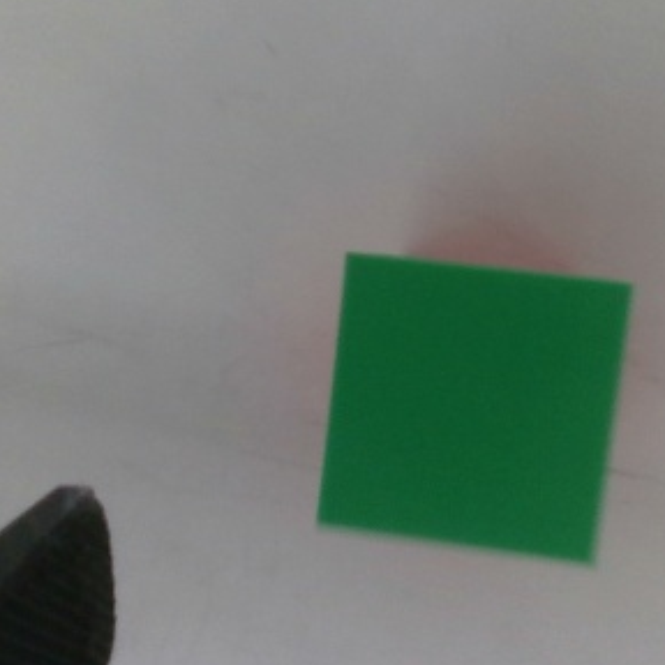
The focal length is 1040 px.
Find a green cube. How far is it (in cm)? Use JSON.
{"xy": [476, 409], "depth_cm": 18.2}
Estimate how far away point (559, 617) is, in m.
0.278
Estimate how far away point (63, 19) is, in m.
0.286
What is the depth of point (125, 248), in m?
0.288
